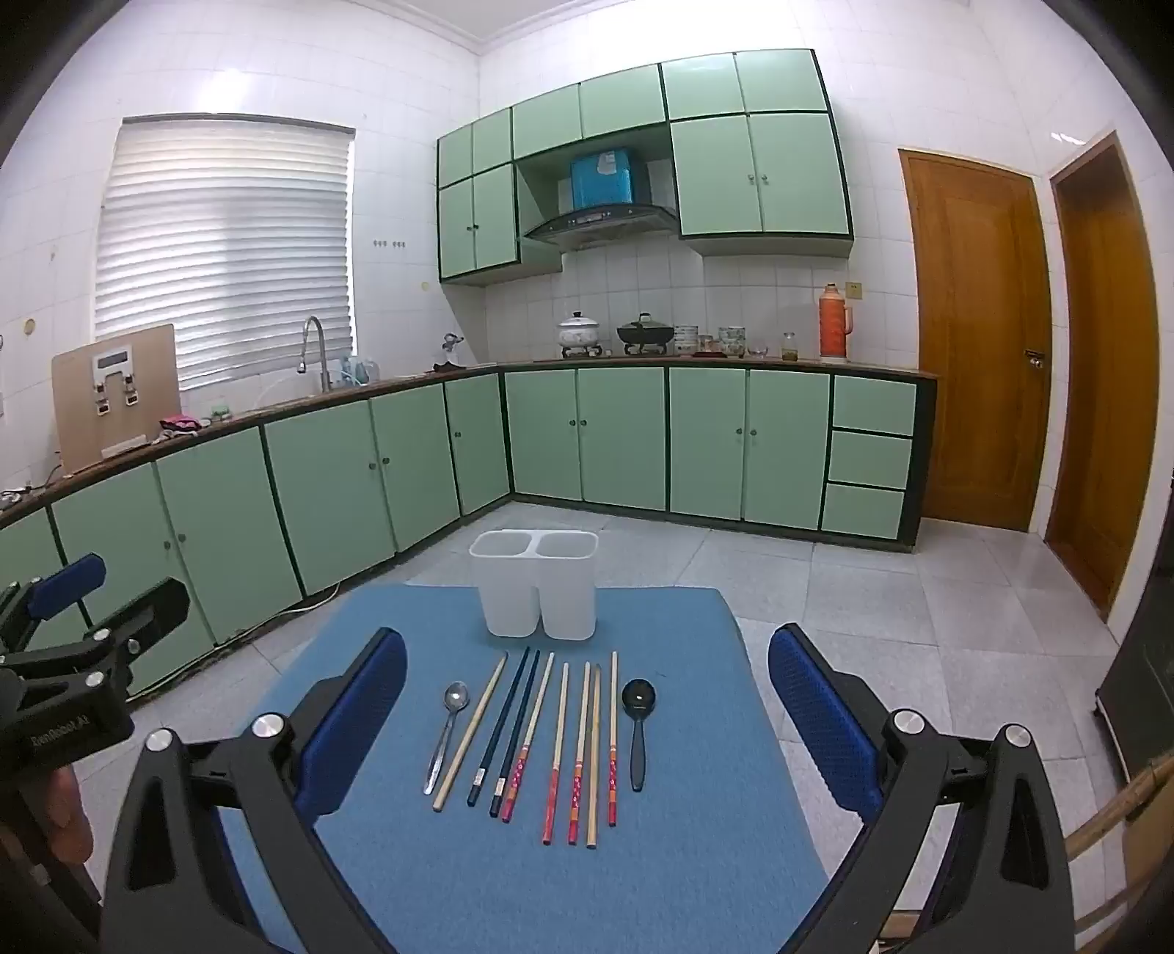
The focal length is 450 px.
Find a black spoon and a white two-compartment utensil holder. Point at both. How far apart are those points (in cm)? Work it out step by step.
Black spoon: pixel (637, 693), depth ~ 43.6 cm
White two-compartment utensil holder: pixel (527, 574), depth ~ 52.3 cm
Gap across the image ~ 16.6 cm
Depth gap = 52.3 - 43.6 = 8.7 cm
Total distance = sqrt(gap across the image**2 + depth gap**2) = sqrt(16.6**2 + 8.7**2) = 18.7 cm
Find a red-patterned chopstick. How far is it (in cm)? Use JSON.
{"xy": [519, 766], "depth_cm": 35.7}
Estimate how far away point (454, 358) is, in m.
2.715
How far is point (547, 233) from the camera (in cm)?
209.6
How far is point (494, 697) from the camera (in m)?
0.454
